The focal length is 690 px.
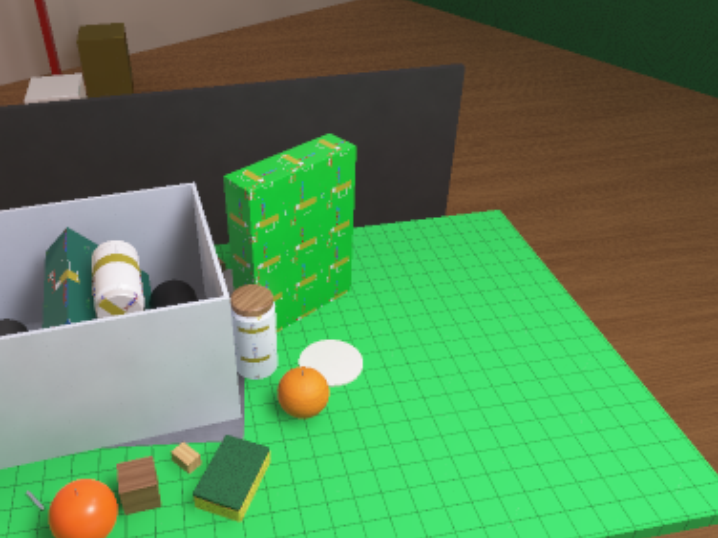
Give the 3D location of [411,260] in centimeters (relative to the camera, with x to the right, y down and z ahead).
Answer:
(9.5, -1.6, 129.2)

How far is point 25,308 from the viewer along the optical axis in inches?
42.52

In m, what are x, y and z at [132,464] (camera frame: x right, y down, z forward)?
(-0.285, 0.247, 0.841)

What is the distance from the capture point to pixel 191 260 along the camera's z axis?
1136 millimetres

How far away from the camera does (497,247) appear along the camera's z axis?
1337 mm

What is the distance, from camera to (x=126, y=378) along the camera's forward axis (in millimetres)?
856

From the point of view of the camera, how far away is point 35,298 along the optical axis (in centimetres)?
107.6

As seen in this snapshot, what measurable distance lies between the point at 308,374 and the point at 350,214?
288 mm

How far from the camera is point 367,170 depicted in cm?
163.1

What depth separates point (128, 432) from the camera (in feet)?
2.991

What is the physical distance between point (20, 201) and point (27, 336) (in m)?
0.786

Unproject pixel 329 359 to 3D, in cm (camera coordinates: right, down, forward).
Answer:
(-4.7, 14.1, 106.7)

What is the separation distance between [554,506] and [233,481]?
401 millimetres

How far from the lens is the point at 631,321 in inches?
90.41

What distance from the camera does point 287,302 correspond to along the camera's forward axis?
1.096 metres
